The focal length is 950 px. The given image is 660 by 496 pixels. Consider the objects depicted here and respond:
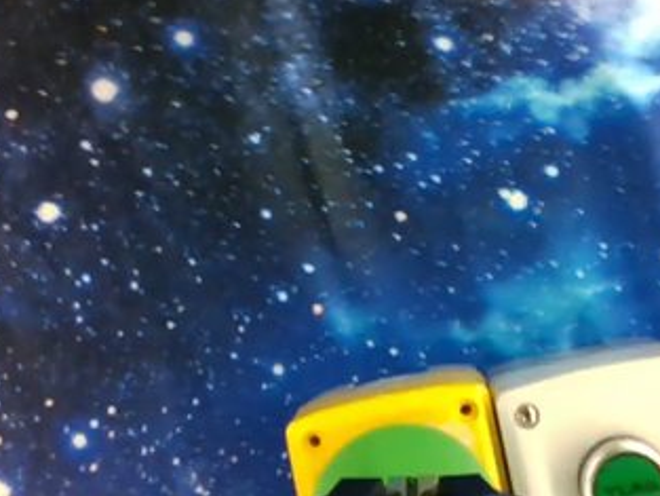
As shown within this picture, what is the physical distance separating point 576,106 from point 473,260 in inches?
2.93

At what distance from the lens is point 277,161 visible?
387 mm

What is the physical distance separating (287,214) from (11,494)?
157 millimetres

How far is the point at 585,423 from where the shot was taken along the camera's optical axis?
0.996 ft

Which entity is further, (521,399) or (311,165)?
(311,165)

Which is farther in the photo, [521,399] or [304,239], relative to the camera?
[304,239]

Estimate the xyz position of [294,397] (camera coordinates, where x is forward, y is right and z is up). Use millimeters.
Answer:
(386, -14, -60)

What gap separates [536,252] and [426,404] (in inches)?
3.64

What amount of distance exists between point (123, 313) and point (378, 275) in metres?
0.104

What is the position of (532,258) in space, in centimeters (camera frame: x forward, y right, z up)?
(37.7, 8.1, -0.4)

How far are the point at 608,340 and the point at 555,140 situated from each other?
3.27 inches

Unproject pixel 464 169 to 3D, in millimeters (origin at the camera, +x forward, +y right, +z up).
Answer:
(380, 54, 31)

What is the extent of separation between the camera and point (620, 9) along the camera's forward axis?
1.225ft

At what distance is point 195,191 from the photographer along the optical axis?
0.390 meters

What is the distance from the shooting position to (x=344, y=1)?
1.262 ft

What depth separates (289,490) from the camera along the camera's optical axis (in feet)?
1.265

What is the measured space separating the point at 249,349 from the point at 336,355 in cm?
3.5

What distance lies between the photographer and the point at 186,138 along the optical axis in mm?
390

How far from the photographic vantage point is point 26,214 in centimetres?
39.6

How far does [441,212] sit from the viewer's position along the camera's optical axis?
38.0cm
